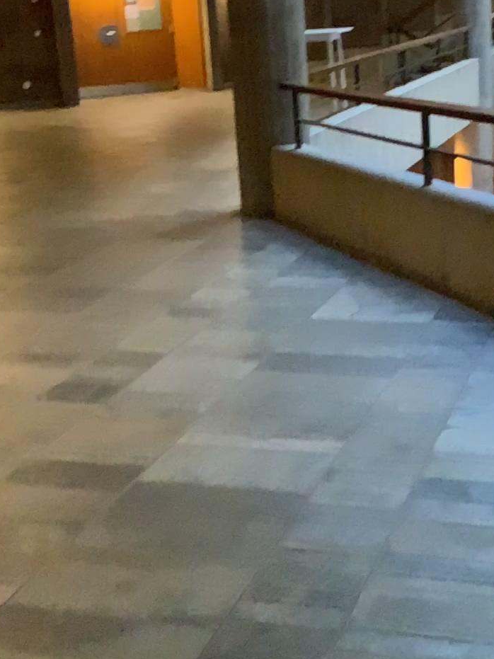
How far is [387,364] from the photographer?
4.71 meters

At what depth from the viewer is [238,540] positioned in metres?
3.32

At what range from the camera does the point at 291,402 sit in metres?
4.38

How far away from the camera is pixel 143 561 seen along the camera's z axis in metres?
3.24

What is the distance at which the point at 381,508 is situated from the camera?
344cm

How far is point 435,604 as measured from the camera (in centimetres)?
290
